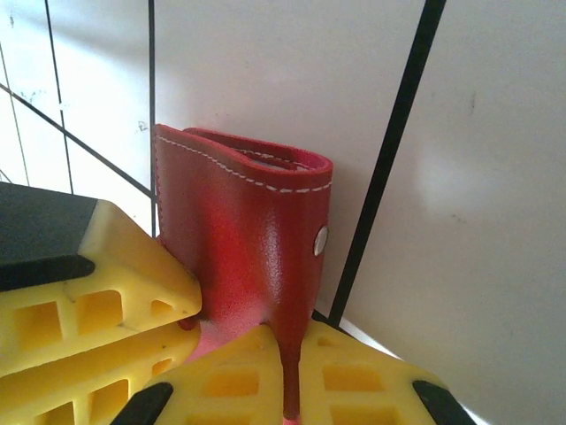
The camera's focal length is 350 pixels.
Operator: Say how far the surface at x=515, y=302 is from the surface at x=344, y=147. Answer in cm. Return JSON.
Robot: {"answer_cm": 5.0}
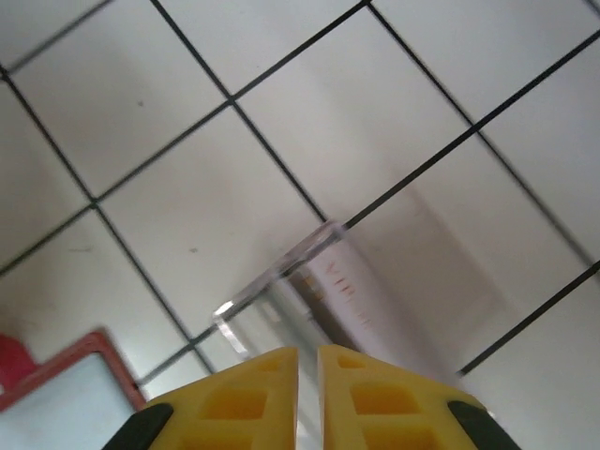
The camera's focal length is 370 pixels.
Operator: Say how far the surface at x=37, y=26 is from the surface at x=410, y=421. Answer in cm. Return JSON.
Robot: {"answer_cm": 29.1}
